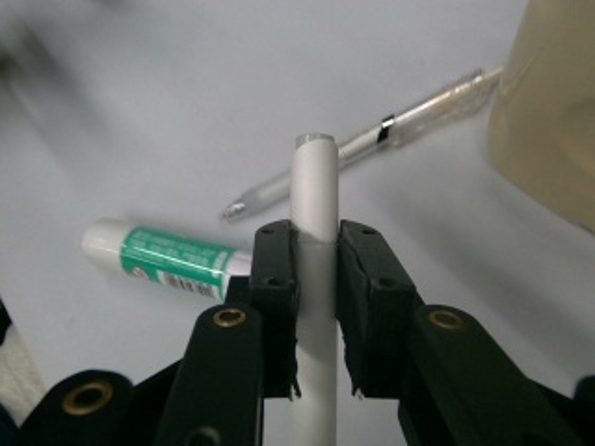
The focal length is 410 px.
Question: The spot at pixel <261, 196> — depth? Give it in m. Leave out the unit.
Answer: 0.197

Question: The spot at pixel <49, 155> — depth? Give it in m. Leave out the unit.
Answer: 0.256

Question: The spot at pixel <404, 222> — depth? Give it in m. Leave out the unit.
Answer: 0.180

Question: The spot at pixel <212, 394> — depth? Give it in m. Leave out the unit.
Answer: 0.050

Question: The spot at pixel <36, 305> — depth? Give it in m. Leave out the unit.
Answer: 0.222

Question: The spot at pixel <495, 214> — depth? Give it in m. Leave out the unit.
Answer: 0.170

